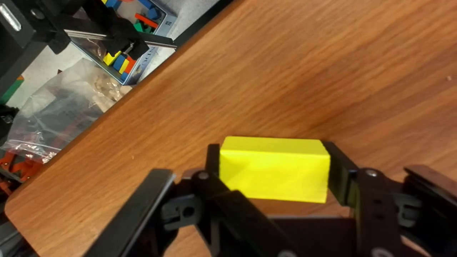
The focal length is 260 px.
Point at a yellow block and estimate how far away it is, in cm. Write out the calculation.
Location: (272, 168)
Opposite edges: (272, 199), (276, 138)
Span in pixels = √((276 − 272)² + (199 − 138)²) = 61 px
Actual span ≈ 3.9 cm
Depth = focal length × actual span ÷ span in pixels = 260 × 3.9 ÷ 61 = 16.6 cm
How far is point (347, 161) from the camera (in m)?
0.138
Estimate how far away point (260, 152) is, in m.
0.152
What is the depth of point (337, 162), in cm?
14.4
